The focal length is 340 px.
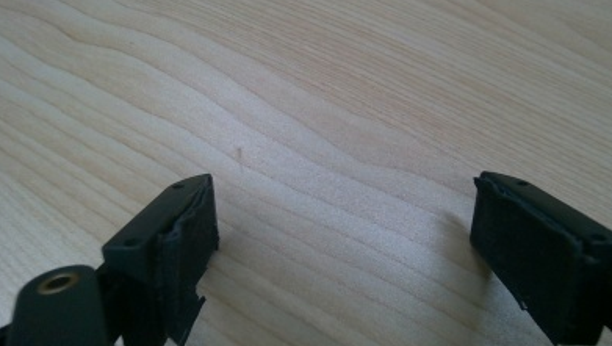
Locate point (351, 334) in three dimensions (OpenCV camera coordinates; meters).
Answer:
(0.012, 0.044, 0.092)

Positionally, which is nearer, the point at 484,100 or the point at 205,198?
the point at 205,198

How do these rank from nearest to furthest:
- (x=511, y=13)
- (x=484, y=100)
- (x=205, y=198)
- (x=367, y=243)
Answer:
(x=205, y=198) → (x=367, y=243) → (x=484, y=100) → (x=511, y=13)

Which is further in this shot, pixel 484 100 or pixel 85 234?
pixel 484 100

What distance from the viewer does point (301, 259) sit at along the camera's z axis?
0.336ft

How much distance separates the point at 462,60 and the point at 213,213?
0.387 feet

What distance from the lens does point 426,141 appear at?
121 mm

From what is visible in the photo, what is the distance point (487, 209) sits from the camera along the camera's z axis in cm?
8.3

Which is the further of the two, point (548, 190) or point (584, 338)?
point (548, 190)

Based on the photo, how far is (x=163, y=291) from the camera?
0.213ft

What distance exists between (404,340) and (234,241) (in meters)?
0.056

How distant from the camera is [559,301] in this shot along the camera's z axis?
62 mm

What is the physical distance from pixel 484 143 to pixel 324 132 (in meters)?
0.058

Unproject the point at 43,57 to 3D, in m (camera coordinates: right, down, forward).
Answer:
(-0.110, -0.048, 0.143)

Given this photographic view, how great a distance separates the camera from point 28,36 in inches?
5.84

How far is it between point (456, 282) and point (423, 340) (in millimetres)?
19

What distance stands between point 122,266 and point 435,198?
3.58 inches

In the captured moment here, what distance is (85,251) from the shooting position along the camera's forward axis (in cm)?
10.5

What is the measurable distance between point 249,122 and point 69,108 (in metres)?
0.070

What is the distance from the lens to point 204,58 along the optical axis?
0.141 metres

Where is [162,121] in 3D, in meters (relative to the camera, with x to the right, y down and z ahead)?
(-0.053, -0.019, 0.127)

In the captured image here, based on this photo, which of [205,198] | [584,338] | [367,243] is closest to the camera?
[584,338]

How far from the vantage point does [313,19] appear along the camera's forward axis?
15.2 cm
